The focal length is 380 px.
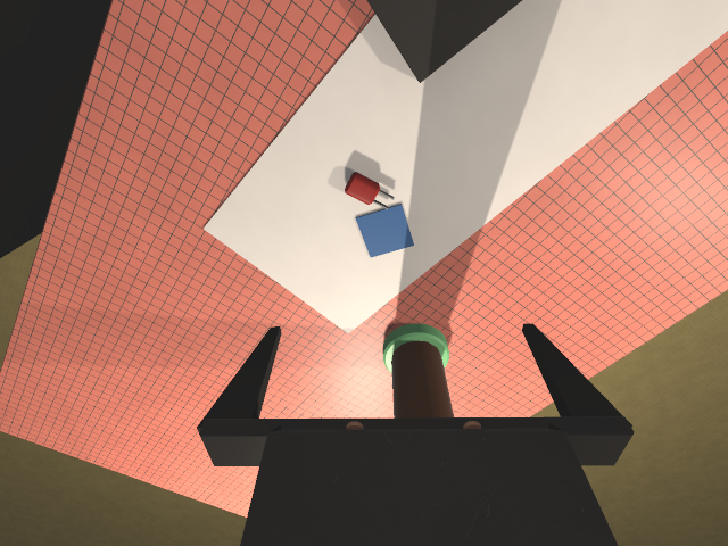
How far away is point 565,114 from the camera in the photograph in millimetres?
369

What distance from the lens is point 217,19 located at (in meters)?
0.336

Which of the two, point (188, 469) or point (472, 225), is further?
point (188, 469)

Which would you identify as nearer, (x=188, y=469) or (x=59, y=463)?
(x=188, y=469)

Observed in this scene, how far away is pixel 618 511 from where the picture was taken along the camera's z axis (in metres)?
2.018

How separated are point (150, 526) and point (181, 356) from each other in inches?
92.67

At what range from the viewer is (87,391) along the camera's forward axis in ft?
1.988

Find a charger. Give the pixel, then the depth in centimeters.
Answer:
(364, 189), 39.8 centimeters

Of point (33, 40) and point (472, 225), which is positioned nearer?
point (472, 225)

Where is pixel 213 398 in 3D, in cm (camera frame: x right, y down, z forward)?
(-23.8, 19.9, 60.8)

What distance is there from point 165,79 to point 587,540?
1.436 feet

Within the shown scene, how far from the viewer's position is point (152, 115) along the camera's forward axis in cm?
38.0

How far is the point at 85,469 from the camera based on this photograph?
1922mm

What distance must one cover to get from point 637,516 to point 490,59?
262.8cm

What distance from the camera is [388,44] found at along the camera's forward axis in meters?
0.342

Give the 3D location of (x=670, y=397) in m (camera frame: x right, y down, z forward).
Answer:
(1.229, 0.499, 1.540)

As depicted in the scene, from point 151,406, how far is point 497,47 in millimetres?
682

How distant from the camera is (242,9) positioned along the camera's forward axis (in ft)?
1.088

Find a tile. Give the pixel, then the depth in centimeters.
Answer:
(385, 231), 43.9 centimeters
